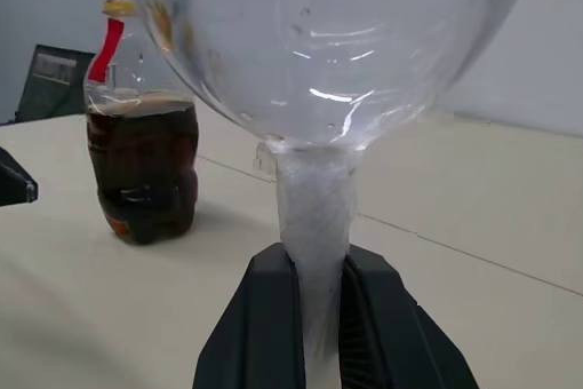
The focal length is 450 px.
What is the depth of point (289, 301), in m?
0.072
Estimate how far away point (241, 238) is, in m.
0.306
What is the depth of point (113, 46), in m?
0.255
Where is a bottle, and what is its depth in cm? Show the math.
Position in the image: (140, 108)
Endpoints: (87, 115), (193, 108)
Apparent size = sqrt((193 - 87)**2 + (115 - 108)**2) = 106 px
True size ~ 6.3 cm
Distance from the camera = focal length * true size / apparent size = 450 * 6.3 / 106 = 26.7 cm
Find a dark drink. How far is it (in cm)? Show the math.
Position in the image: (142, 144)
Endpoints: (137, 99), (159, 237)
Apparent size = sqrt((159 - 137)**2 + (237 - 99)**2) = 140 px
True size ~ 8.8 cm
Distance from the camera = focal length * true size / apparent size = 450 * 8.8 / 140 = 28.3 cm
